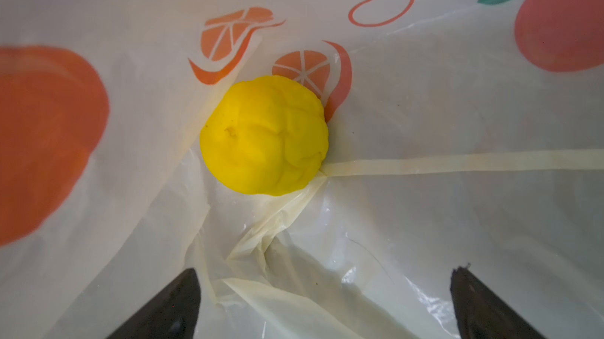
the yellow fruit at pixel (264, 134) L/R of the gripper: Left
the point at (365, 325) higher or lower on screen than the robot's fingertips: Lower
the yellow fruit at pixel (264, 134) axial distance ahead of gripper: 51 millimetres
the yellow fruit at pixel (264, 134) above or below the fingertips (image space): Above
